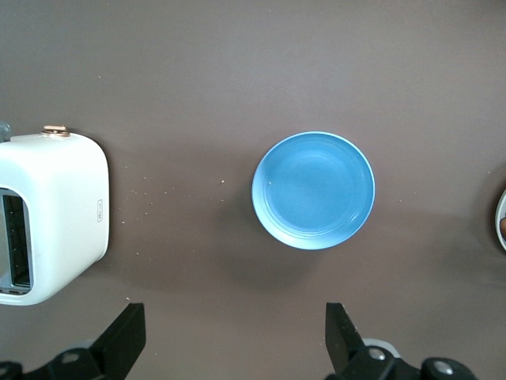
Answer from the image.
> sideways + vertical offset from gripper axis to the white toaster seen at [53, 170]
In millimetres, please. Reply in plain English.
To line the gripper up with the white toaster seen at [53, 170] in its own frame, it should move 249 mm to the left and 71 mm up.
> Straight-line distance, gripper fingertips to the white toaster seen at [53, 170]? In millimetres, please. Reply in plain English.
Distance from the claw tips to the white toaster seen at [53, 170] is estimated at 347 mm.
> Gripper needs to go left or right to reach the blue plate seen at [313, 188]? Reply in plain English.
The side of the gripper that the blue plate seen at [313, 188] is on is the right.
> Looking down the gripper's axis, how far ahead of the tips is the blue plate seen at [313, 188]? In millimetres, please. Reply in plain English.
The remaining forward travel before the fingers are even with the blue plate seen at [313, 188] is 356 mm.
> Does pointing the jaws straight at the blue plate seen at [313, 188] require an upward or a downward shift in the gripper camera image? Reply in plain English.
To aim directly at the blue plate seen at [313, 188], the end effector must shift, in its own camera frame, up.
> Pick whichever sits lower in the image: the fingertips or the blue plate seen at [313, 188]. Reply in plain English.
The fingertips are lower in the image.
